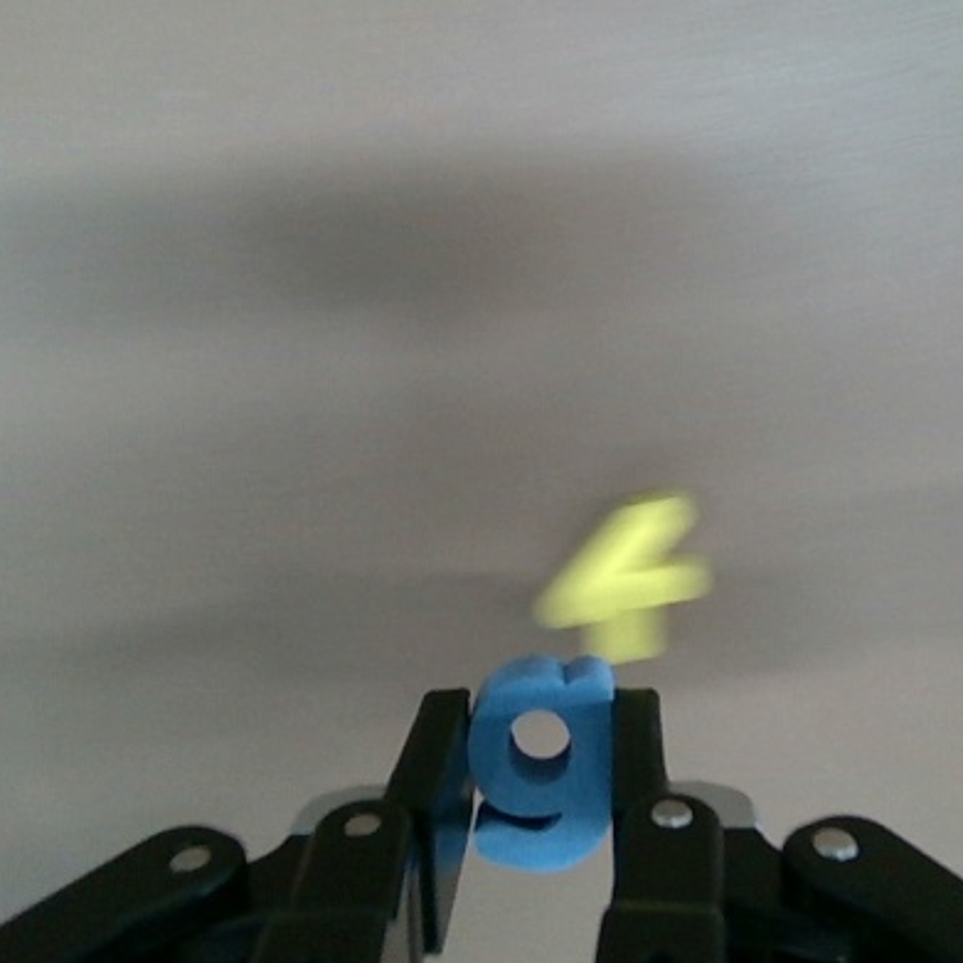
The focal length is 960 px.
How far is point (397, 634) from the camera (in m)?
0.209
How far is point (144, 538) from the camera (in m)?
0.204
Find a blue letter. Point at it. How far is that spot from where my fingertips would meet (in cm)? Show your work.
Where the fingertips would meet: at (538, 742), depth: about 16.4 cm
Blue letter: at (538, 762), depth: about 15.2 cm
Ahead = object depth - fingertip depth = 15.2 - 16.4 = -1.2 cm
Right of the fingertips: about 0.1 cm
Down from the fingertips: about -0.1 cm
Total distance = sqrt(ahead^2 + right^2 + down^2) = sqrt((-1.2)^2 + 0.1^2 + (-0.1)^2) = 1.2 cm
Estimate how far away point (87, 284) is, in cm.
19.2
